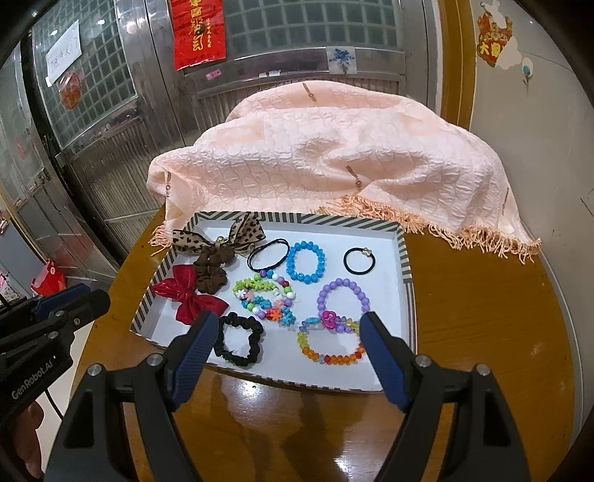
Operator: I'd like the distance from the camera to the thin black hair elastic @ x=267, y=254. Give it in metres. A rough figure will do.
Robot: 0.33 metres
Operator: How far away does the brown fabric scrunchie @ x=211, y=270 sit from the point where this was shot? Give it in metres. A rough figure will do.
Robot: 0.30 metres
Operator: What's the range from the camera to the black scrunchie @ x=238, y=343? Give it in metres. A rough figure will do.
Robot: 0.25 metres
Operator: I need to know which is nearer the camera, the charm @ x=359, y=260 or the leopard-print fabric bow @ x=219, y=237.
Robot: the charm
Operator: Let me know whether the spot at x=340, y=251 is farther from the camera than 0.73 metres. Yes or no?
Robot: no
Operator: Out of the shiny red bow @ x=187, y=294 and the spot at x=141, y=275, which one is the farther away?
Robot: the spot at x=141, y=275
